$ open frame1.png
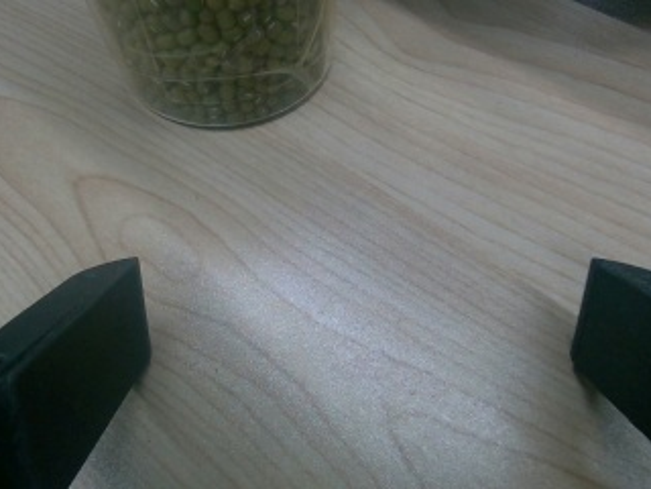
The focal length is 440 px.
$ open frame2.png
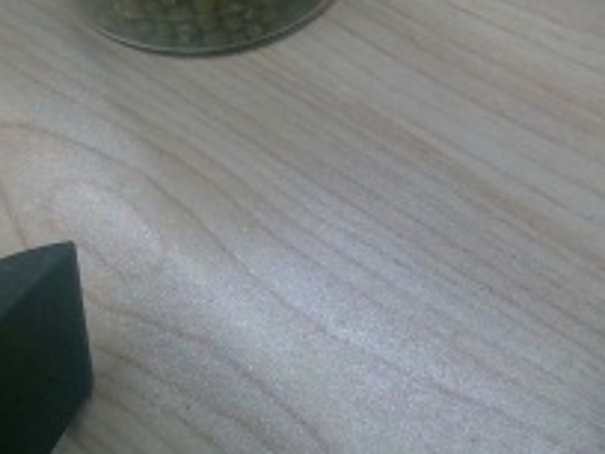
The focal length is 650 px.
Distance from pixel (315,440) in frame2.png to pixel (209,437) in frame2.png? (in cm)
1.6 cm

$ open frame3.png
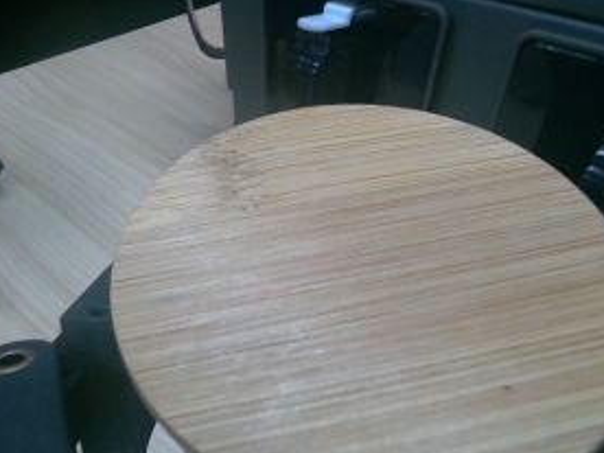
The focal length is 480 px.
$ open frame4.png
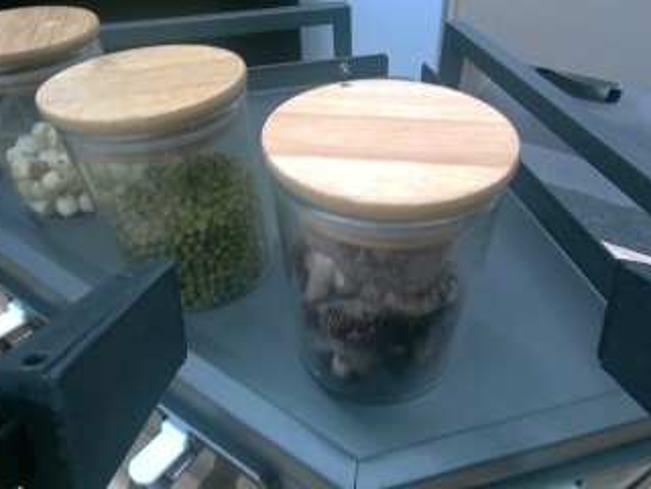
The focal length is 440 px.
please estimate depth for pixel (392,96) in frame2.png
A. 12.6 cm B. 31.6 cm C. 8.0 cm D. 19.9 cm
A

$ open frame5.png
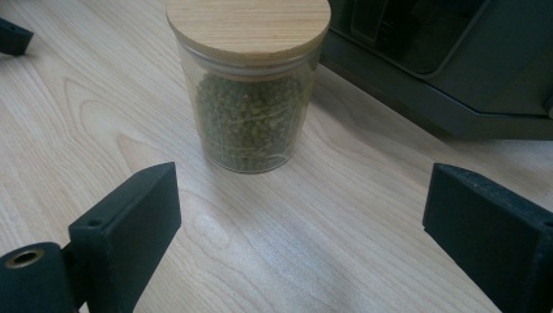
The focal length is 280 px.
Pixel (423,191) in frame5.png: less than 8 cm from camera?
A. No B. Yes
A

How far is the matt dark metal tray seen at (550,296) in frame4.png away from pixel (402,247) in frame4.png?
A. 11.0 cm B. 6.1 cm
A

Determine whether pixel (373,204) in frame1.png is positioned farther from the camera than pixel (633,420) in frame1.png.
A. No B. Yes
B

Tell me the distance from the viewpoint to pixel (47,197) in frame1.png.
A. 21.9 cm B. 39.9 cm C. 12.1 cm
C

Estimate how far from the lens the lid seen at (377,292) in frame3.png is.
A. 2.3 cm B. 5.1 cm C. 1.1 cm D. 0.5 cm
B

